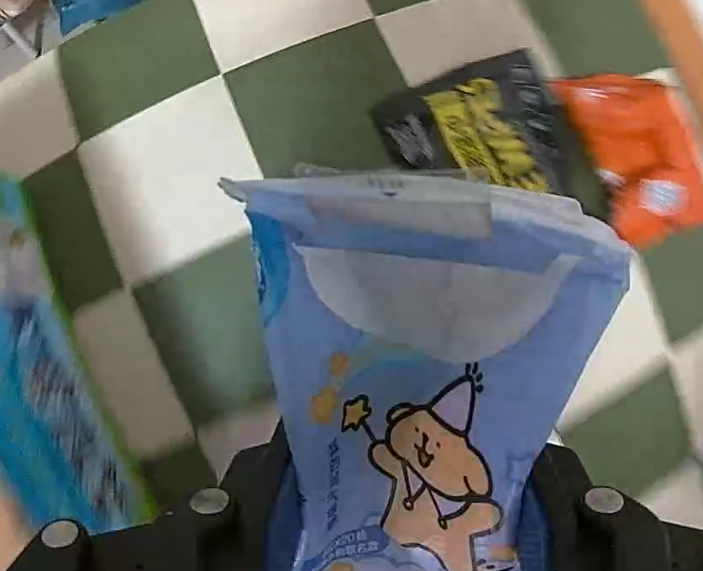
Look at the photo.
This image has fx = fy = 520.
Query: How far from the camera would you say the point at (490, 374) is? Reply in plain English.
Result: The point at (490, 374) has a depth from the camera of 83 mm.
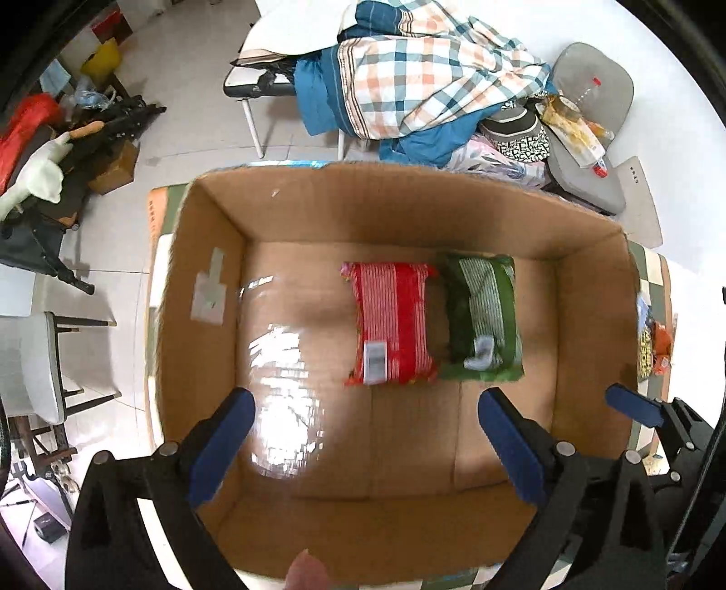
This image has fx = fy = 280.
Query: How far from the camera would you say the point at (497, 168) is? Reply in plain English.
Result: The point at (497, 168) has a depth from the camera of 732 mm.
